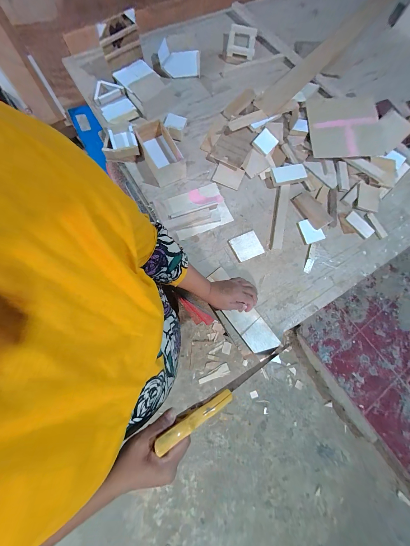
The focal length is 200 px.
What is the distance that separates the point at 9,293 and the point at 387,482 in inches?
68.24

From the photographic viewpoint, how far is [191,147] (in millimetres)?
641

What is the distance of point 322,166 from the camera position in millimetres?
647

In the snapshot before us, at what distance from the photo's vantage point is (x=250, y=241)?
0.582 metres

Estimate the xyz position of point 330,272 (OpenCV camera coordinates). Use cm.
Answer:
(36.7, -0.2, 58.4)

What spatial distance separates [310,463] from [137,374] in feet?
4.357

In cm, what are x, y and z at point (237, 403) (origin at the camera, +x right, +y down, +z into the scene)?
(17.9, 71.8, 110.5)

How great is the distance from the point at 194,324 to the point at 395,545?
4.696ft

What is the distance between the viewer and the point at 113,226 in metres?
0.196

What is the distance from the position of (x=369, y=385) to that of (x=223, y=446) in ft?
2.702

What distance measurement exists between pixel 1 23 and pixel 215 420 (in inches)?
77.94

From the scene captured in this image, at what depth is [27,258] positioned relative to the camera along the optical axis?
142mm

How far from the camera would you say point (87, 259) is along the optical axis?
178mm

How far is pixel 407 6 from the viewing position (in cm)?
81.1

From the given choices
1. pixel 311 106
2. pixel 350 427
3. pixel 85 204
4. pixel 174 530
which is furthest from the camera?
pixel 350 427

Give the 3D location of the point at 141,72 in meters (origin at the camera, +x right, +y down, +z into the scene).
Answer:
(-0.197, -0.627, 0.627)

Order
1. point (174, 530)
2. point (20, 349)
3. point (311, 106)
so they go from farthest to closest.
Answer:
point (174, 530), point (311, 106), point (20, 349)

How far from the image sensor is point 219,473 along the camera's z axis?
1.013 metres

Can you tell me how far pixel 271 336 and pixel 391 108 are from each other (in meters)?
0.889

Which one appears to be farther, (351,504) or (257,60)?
(351,504)

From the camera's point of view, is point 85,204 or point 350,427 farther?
point 350,427

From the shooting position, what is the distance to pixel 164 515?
95.3 centimetres

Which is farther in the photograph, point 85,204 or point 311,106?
point 311,106
